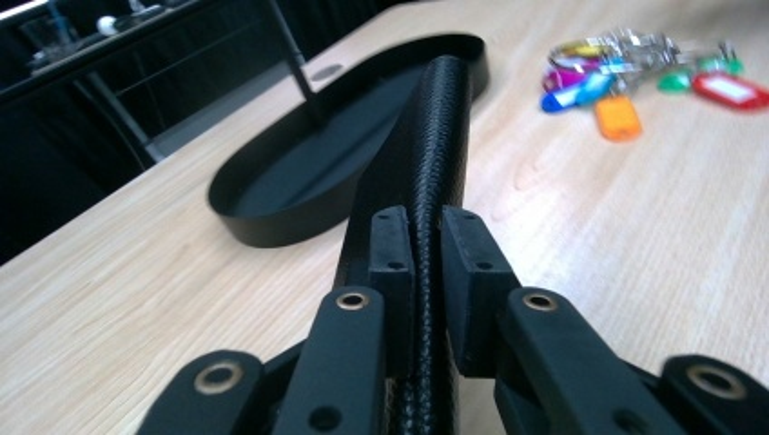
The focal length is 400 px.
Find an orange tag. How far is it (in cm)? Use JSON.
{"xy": [615, 111], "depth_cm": 26.0}
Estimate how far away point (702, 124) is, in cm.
23.3
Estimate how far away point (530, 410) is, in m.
0.068
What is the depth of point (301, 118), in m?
0.397
